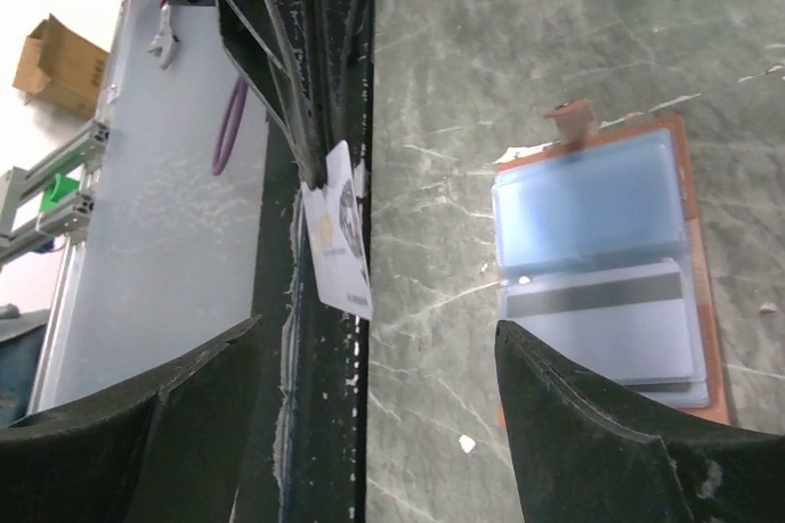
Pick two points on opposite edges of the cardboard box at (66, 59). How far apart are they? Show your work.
True size ≈ 34.7 cm
Endpoints: (49, 101), (77, 35)
Apparent size = sqrt((77 - 49)^2 + (101 - 35)^2) = 72 px
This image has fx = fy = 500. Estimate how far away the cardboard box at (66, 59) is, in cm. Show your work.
Depth = focal length * true size / apparent size = 500 * 34.7 / 72 = 241.0 cm
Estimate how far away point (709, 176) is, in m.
0.24
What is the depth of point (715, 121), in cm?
24.7
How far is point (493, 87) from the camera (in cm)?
33.6
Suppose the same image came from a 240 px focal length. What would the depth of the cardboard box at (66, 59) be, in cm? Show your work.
Depth = focal length * true size / apparent size = 240 * 34.7 / 72 = 115.7 cm
